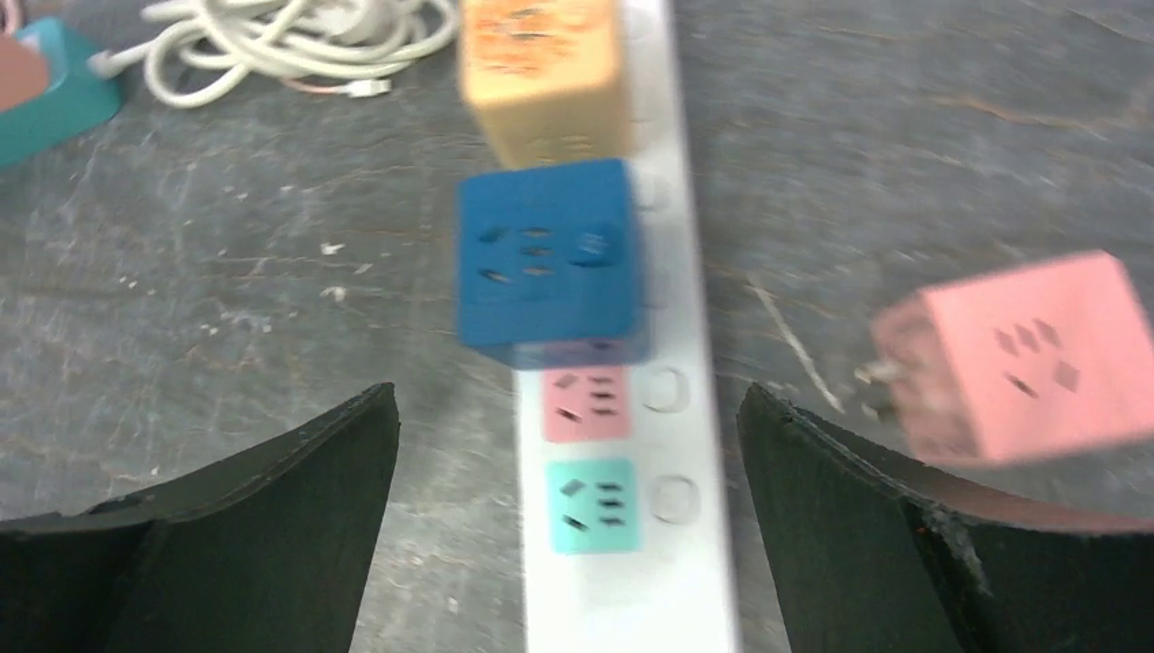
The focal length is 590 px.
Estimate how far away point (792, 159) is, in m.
0.27
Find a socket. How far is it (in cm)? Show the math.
Pixel: (587, 391)
Edges: (545, 405), (628, 405)
Size in pixels = 628 - 545 = 83 px
Actual size ≈ 3.3 cm
Distance from the camera = focal length · actual size / size in pixels = 590 · 3.3 / 83 = 23.5 cm
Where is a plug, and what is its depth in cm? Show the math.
Pixel: (1015, 347)
Edges: (995, 274), (1036, 458)
Size in pixels = √((1036 - 995)² + (458 - 274)²) = 189 px
Actual size ≈ 6.0 cm
Distance from the camera = focal length · actual size / size in pixels = 590 · 6.0 / 189 = 18.7 cm
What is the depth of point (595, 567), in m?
0.22
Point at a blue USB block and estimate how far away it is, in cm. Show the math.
Pixel: (550, 302)
Edges: (458, 270), (643, 260)
Size in pixels = √((643 - 458)² + (270 - 260)²) = 185 px
Actual size ≈ 6.0 cm
Distance from the camera = focal length · actual size / size in pixels = 590 · 6.0 / 185 = 19.1 cm
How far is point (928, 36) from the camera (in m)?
0.27
